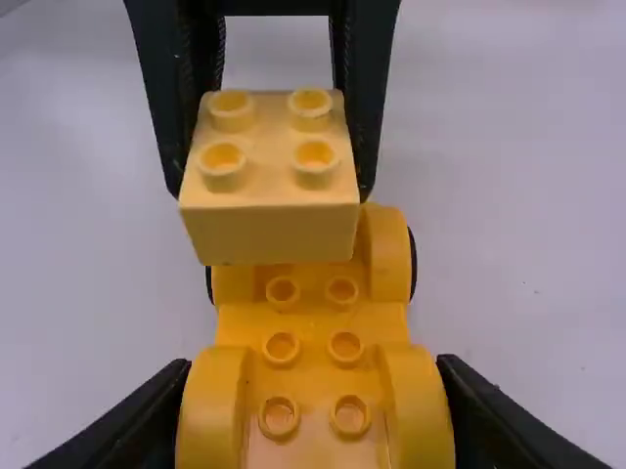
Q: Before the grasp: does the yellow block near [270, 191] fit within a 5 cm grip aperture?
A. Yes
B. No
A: A.
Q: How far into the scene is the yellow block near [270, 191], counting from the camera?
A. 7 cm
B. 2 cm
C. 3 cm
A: A.
